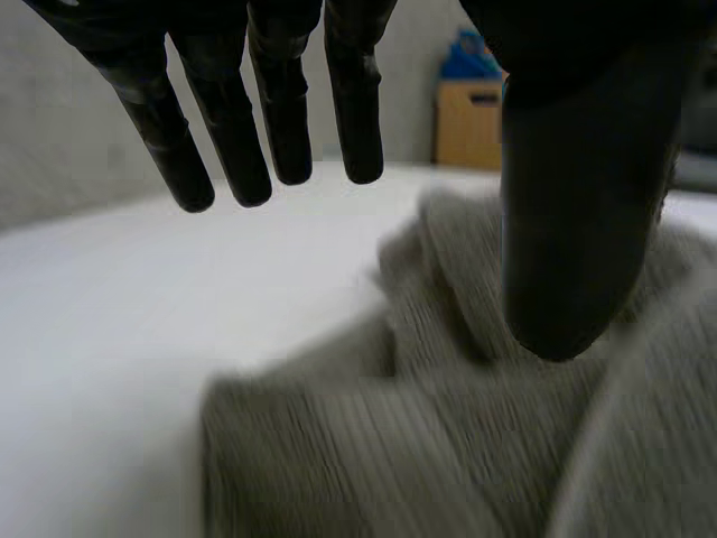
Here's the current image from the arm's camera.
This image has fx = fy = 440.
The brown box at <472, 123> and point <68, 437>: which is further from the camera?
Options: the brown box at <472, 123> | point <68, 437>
the brown box at <472, 123>
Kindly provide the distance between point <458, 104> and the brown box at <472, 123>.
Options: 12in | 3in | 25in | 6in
3in
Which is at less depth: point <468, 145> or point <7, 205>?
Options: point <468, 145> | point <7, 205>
point <7, 205>
